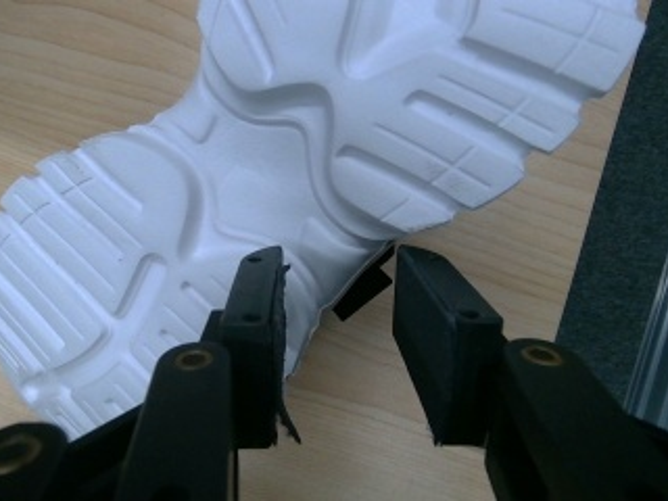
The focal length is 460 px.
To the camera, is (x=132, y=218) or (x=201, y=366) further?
(x=132, y=218)

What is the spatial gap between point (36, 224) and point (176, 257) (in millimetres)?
38

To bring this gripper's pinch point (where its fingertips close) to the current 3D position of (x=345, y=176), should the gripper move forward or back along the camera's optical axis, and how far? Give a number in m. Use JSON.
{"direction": "back", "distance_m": 0.028}

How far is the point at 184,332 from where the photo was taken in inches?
4.06

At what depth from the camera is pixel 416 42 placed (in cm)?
7.9

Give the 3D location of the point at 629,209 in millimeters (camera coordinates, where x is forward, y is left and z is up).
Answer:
(966, -601, 83)

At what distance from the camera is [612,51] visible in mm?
72

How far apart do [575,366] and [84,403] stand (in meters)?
0.123

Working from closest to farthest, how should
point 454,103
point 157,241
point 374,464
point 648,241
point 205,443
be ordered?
point 205,443, point 454,103, point 157,241, point 374,464, point 648,241

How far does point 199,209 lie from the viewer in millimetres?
105

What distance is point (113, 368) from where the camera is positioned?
0.376 feet

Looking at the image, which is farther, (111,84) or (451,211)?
(111,84)

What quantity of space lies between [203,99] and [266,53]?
0.113 ft

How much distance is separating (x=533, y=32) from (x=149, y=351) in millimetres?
103

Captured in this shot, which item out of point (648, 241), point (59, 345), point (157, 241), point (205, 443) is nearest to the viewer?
point (205, 443)

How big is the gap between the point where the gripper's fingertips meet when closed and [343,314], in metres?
0.079

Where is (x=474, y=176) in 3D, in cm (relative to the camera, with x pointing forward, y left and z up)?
(7.9, -2.4, 1.3)

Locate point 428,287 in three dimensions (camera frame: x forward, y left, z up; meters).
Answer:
(0.086, -0.018, -0.007)

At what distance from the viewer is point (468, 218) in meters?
0.204

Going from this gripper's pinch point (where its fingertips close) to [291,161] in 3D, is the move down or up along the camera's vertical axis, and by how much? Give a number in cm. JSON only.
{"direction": "up", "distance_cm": 2.8}

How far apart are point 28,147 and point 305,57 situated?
0.170 m

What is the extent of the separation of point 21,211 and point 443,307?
100 millimetres

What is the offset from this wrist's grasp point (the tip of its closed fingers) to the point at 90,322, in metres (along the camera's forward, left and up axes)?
(0.012, 0.070, -0.014)

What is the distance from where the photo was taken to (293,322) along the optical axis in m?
0.097

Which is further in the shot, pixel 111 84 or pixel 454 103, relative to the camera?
pixel 111 84

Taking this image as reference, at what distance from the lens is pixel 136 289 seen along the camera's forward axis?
111 millimetres

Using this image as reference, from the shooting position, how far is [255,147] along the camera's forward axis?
11.1 centimetres
